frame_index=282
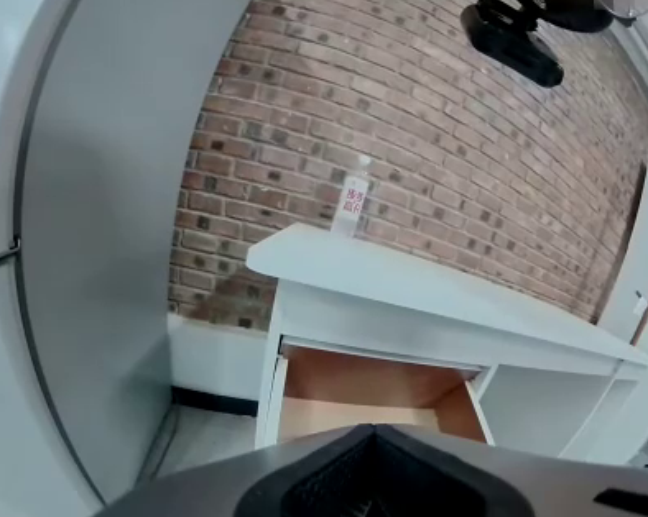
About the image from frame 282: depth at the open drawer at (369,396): 33.2 centimetres
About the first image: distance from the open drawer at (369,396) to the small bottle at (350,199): 48.5 centimetres
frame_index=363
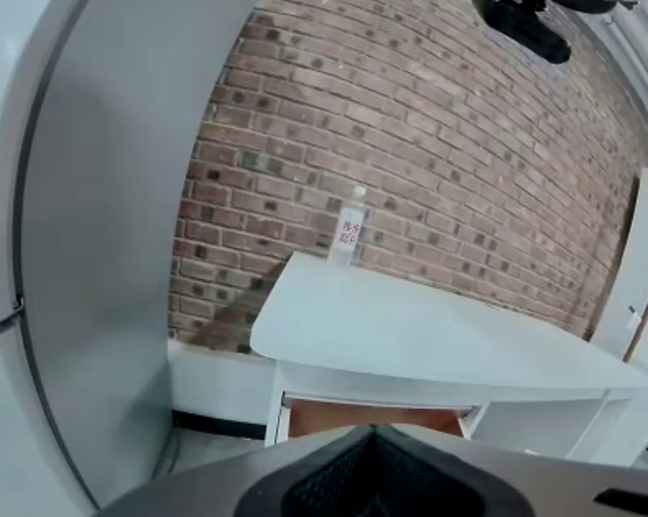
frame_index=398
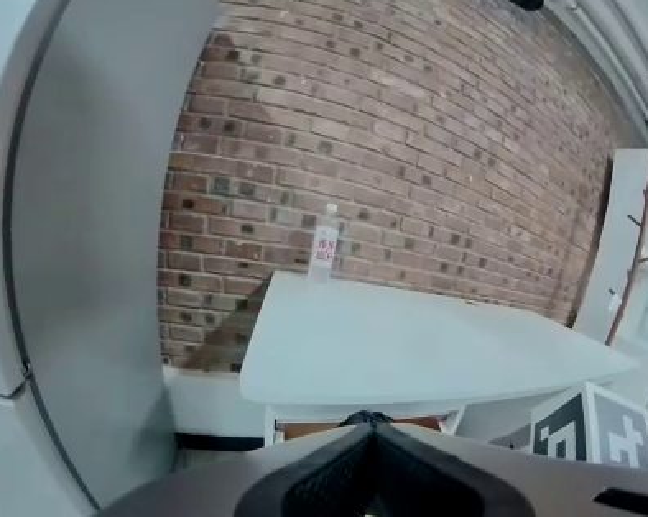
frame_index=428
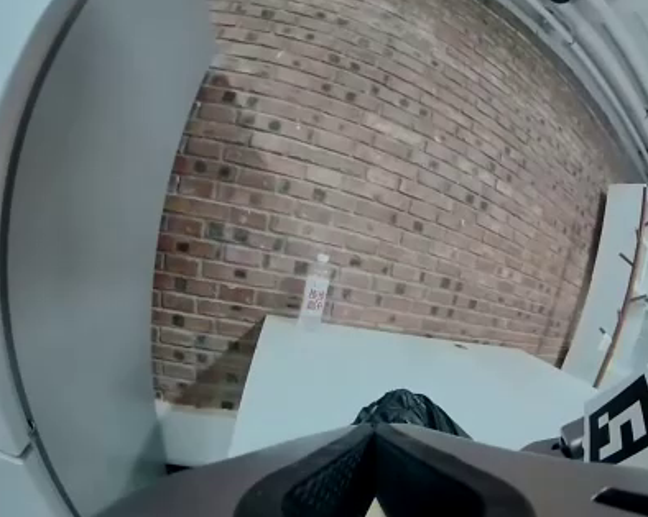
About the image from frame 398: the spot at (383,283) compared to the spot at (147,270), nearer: the spot at (147,270)
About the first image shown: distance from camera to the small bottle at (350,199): 65.2 centimetres
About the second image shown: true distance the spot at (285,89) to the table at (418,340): 77.2 centimetres
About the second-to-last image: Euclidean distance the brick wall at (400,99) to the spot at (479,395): 88.9 centimetres
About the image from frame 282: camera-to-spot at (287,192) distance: 75.1 centimetres
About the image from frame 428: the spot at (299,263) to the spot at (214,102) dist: 56.6 centimetres
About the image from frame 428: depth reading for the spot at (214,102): 71.0 centimetres
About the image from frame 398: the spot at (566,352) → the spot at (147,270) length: 115.9 centimetres
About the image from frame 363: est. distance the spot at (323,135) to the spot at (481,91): 60.4 centimetres
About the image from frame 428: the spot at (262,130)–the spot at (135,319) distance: 62.7 centimetres
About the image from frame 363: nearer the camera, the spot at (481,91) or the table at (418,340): the table at (418,340)
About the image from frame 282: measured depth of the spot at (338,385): 31.5 centimetres
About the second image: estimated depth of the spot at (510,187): 80.0 centimetres
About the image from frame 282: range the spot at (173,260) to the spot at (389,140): 76.1 centimetres
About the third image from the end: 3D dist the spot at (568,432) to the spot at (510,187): 88.4 centimetres
